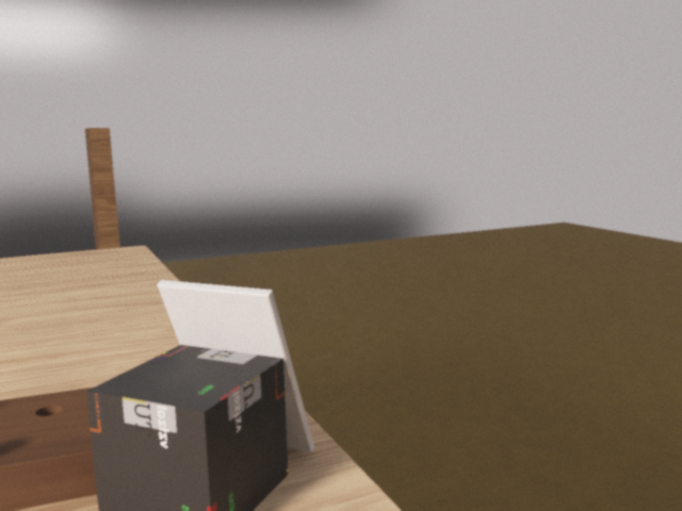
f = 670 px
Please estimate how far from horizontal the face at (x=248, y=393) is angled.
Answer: 90°
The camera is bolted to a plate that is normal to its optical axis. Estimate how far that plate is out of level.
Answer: 79°
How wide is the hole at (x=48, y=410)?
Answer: 12 millimetres
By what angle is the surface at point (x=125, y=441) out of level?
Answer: 90°
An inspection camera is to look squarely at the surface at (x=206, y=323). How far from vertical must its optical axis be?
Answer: 68°
